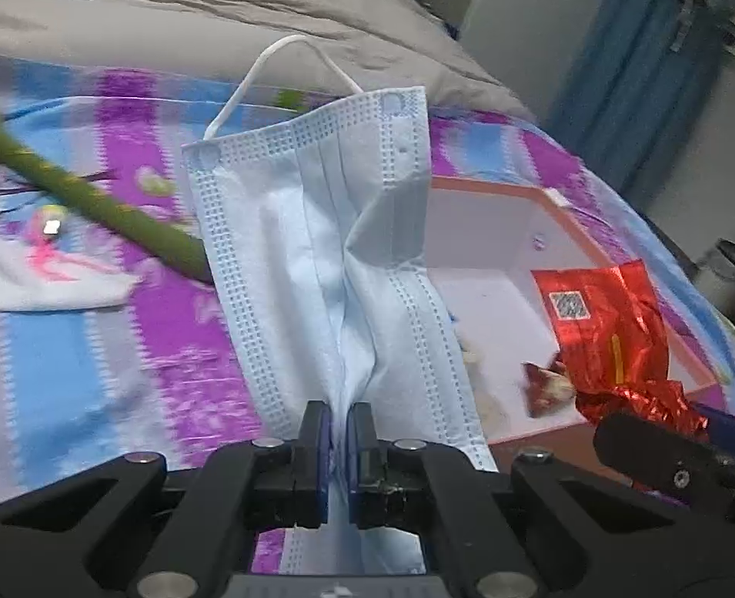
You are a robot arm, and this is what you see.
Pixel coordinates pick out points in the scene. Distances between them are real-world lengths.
What is the direct line distance between the spot at 4,464 and the spot at 633,451?
Answer: 36.6 centimetres
How much extra distance from the camera does the spot at 40,369 have compared with the spot at 19,525?
Answer: 32.0 centimetres
Between the spot at 522,211 and the spot at 605,5, what's closest to the camera?
Answer: the spot at 522,211
What's the z-distance of the spot at 633,451 from the camera?
Answer: 16.5 centimetres
What's the 3D distance the spot at 522,211 to the spot at 40,369?
Answer: 51.9 centimetres
Can you measure the spot at 605,5 to the spot at 393,120?
Answer: 256.2 centimetres
Check: the spot at 4,464 nearer than 10 centimetres to camera?
Answer: no
